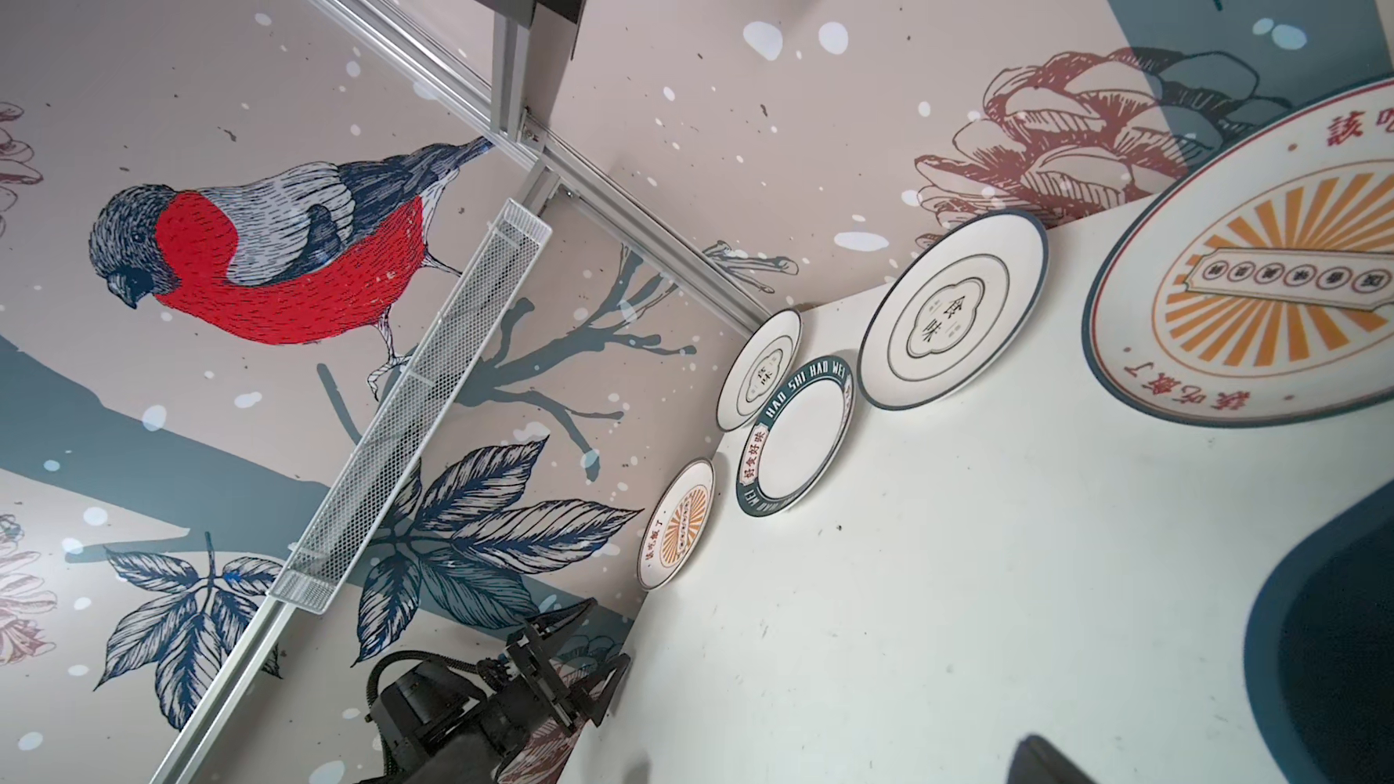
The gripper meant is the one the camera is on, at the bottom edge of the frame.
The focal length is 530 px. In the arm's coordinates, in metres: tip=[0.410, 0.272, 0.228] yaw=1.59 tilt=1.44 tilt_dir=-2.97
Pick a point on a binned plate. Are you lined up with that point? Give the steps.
Binned plate: pixel (1297, 290)
Where the gripper would land if lowered straight down: below the picture
Gap right in the picture ≈ 0.174 m
Gap up in the picture ≈ 0.196 m
Picture right, in the arm's axes = (cos(yaw), sin(yaw)) = (cos(1.59), sin(1.59)) = (-0.019, 1.000)
Picture up, in the arm's axes = (-sin(yaw), cos(yaw)) = (-1.000, -0.019)
Move = gap right × picture right + gap up × picture up = 0.174 × (-0.019, 1.000) + 0.196 × (-1.000, -0.019) = (-0.199, 0.170) m
Target = tip + move = (0.410, 0.272) + (-0.199, 0.170) = (0.211, 0.442) m
Distance to move = √((-0.199)² + 0.170²) = 0.262 m
Lined up (within 0.02 m)? 0.262 ≥ 0.02, so no
